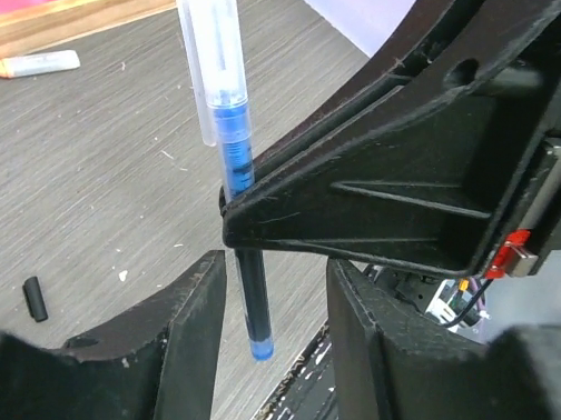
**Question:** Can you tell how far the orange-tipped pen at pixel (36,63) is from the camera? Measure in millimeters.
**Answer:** About 495 millimeters from the camera.

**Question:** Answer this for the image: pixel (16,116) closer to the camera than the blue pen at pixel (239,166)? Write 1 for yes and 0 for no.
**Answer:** 0

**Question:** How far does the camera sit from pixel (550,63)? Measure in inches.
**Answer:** Its depth is about 4 inches.

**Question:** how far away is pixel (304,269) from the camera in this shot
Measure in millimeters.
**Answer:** Roughly 507 millimeters from the viewpoint.

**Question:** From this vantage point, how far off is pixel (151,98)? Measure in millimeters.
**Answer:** Around 541 millimeters.

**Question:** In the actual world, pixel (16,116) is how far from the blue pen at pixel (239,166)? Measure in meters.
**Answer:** Looks like 0.45 meters.

